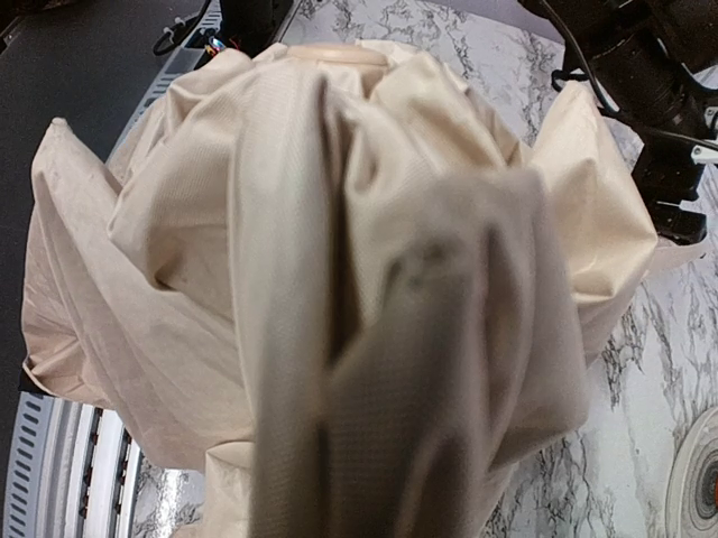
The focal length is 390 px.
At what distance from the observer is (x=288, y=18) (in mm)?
431

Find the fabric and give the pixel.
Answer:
[338,291]

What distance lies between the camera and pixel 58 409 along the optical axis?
232 mm

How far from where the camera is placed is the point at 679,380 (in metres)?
0.295

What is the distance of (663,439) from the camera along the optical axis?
269mm

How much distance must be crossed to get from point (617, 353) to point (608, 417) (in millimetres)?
62

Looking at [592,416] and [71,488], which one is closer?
[71,488]

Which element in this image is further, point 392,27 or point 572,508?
point 392,27

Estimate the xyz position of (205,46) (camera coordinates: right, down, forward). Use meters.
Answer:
(-0.172, -0.262, 0.388)

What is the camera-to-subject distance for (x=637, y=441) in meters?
0.268

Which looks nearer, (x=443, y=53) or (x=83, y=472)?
(x=83, y=472)

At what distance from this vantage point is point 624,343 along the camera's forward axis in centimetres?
30.5

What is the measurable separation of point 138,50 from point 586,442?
0.642 m

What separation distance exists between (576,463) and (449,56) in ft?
1.537

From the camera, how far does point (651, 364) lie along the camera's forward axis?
299 mm

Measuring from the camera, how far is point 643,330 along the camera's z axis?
0.313m

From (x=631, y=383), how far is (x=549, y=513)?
14.7cm

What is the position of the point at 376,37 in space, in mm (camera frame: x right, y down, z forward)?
(33, -288, 429)
